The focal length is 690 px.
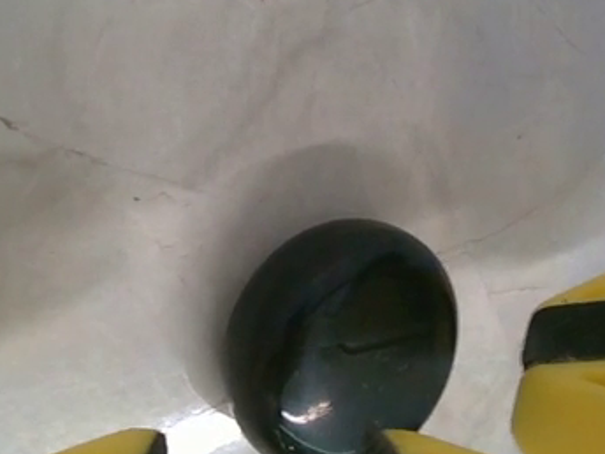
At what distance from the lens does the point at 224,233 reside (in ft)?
0.41

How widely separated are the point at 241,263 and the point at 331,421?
1.27 inches

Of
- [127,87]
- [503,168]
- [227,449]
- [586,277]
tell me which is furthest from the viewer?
[586,277]

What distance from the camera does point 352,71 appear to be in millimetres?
132

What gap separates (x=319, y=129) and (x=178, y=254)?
3.6cm

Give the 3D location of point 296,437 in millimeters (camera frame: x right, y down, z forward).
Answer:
(-1, 36, 119)

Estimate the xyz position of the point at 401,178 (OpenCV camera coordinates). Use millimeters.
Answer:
(21, -10, 147)

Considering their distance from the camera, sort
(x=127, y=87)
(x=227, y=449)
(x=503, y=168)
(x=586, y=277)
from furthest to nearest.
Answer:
1. (x=586, y=277)
2. (x=503, y=168)
3. (x=227, y=449)
4. (x=127, y=87)

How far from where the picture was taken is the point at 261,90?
0.397 ft

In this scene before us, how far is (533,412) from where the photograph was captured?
12.2cm

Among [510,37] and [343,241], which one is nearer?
[343,241]

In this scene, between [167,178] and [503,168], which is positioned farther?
[503,168]

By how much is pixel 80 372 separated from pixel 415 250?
0.06 metres

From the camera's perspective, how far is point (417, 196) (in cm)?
15.0

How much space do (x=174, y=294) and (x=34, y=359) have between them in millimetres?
26

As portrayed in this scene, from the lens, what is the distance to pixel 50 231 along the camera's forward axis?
0.10 metres

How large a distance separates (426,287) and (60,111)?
0.234 feet

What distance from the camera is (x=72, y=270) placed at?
108 mm

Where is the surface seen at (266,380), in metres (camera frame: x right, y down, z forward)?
(-0.006, 0.025, 0.114)

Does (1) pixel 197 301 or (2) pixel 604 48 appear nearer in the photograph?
(1) pixel 197 301

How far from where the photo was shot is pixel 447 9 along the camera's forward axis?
143 mm

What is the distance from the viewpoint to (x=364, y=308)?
0.12 m

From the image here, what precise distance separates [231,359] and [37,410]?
33 millimetres
